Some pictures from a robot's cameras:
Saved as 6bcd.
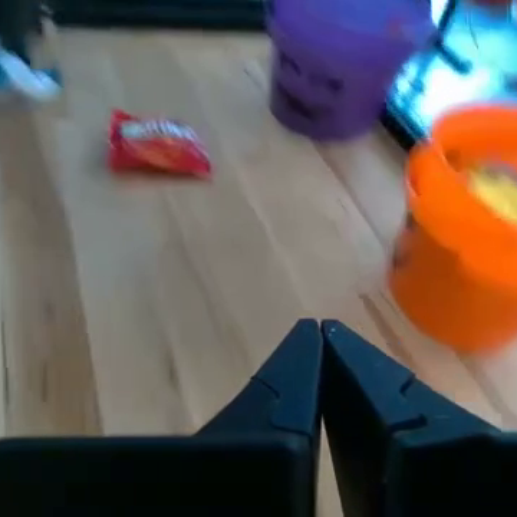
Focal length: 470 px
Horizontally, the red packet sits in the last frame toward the left.
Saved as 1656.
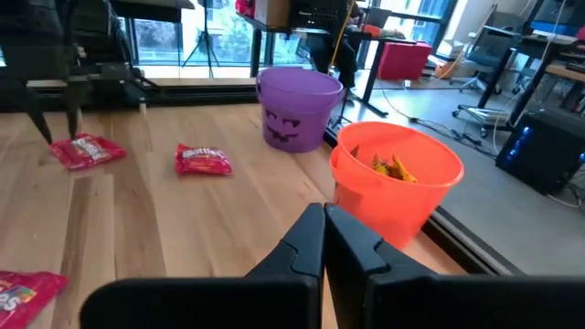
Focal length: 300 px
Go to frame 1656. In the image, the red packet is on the left.
